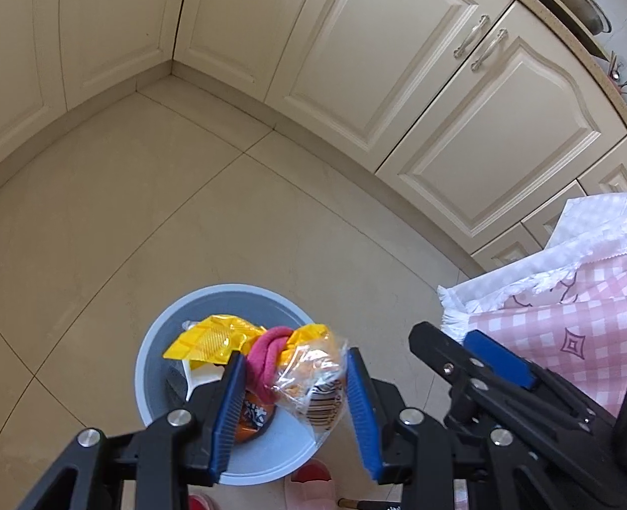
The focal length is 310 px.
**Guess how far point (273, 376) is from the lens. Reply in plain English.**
The range from the camera to point (273, 376) is 11.6 centimeters.

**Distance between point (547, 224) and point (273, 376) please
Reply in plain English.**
As the crow flies, point (547, 224) to point (273, 376) is 91.9 centimeters.

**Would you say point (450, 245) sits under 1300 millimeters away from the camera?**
Yep

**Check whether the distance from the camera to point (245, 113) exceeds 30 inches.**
Yep

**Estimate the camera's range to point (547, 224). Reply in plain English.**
The distance between the lens and point (547, 224) is 70.3 centimeters.

